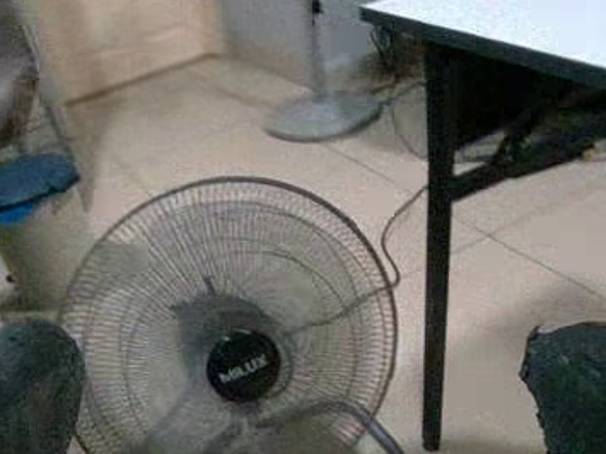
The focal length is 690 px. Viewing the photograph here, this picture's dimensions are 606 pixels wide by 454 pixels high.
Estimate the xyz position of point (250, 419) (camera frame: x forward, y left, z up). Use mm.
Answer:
(874, 68, -247)

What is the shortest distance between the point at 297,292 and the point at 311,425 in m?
0.209

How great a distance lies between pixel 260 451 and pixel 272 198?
34.3cm

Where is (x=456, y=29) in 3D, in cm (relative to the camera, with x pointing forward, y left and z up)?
(66.7, -14.0, 18.0)

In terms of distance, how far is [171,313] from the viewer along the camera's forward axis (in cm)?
83.4

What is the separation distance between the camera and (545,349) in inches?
3.73

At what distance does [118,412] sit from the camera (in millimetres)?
850

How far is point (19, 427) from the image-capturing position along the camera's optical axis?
7.5cm

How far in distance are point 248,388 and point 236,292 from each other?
0.388 feet

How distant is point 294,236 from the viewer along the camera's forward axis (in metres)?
0.852

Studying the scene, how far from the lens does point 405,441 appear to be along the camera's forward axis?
109.2 cm

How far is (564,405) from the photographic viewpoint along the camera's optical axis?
0.087m

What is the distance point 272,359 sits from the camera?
0.835 meters

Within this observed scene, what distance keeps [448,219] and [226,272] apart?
10.82 inches

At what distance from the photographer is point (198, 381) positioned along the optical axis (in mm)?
847

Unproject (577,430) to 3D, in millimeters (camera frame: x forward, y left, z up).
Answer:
(84, -33, -25)

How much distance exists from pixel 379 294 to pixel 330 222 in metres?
0.119
